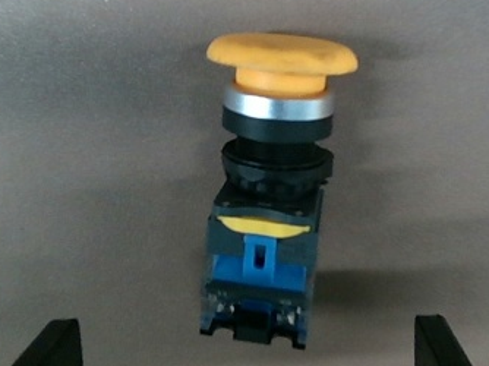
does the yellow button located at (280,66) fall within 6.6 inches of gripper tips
yes
